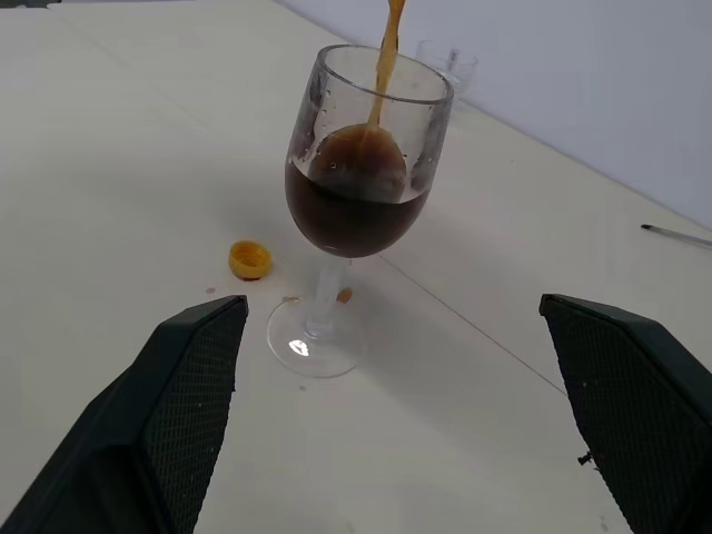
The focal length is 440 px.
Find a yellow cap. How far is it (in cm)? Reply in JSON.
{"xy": [250, 260], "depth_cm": 31.8}
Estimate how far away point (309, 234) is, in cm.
20.3
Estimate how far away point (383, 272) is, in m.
0.353
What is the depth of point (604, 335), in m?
0.080
